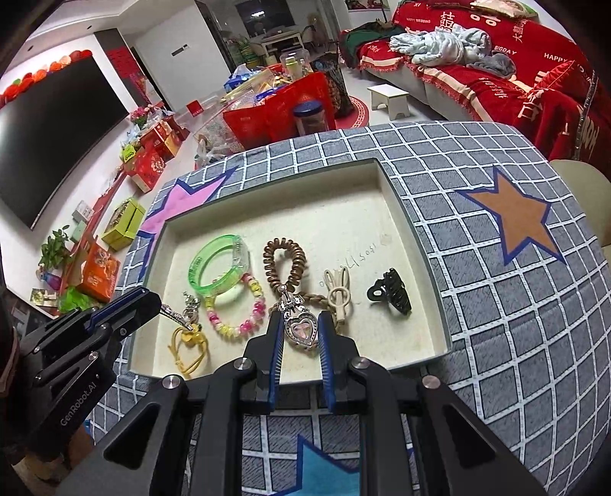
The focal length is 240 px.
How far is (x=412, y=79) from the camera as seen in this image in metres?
1.030

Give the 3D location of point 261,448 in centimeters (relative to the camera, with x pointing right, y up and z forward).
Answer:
(-3.0, -15.3, 14.4)

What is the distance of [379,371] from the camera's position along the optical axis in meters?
0.074

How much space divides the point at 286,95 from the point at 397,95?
1.082 m

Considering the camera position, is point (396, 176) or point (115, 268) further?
point (115, 268)

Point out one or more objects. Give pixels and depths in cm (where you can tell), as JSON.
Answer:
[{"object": "yellow cord charm", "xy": [189, 343]}, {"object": "beige clip", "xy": [338, 294], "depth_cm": 19.2}, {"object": "brown spiral hair tie", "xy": [285, 259]}, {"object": "heart pendant", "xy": [301, 333], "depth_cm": 13.0}, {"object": "green bangle", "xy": [220, 263]}, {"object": "cream-lined tray", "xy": [343, 216], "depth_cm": 24.3}]

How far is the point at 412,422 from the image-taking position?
6.0cm

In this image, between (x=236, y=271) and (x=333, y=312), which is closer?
(x=333, y=312)

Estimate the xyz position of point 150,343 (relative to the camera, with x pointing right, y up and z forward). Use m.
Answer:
(-0.171, -0.095, 0.219)

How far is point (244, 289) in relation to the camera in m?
0.227

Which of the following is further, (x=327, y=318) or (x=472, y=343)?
(x=472, y=343)

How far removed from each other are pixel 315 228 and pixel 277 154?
190 millimetres

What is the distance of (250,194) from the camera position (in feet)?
0.880

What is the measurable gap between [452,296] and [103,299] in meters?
1.722

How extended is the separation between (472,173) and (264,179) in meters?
0.295

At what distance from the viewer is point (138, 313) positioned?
12.9 centimetres

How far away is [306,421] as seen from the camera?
150mm

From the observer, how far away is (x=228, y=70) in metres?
3.187
